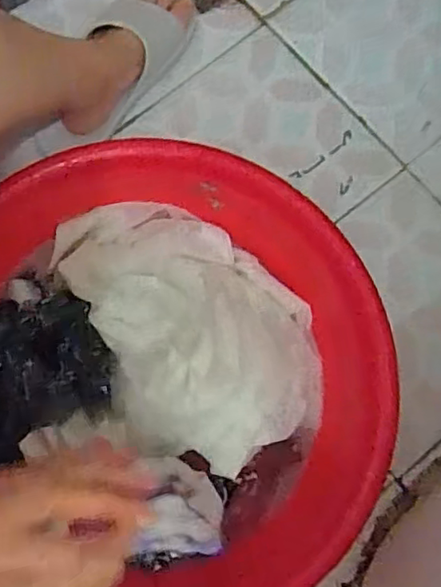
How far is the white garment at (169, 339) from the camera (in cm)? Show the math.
Opposite edges: (105, 205), (233, 479)
Actual size ≈ 28.9 cm
Size in the image = √((233 - 105)² + (479 - 205)²) = 302 px
Focal length ≈ 600 px
Distance = focal length · actual size / size in the image = 600 · 28.9 / 302 = 57.4 cm
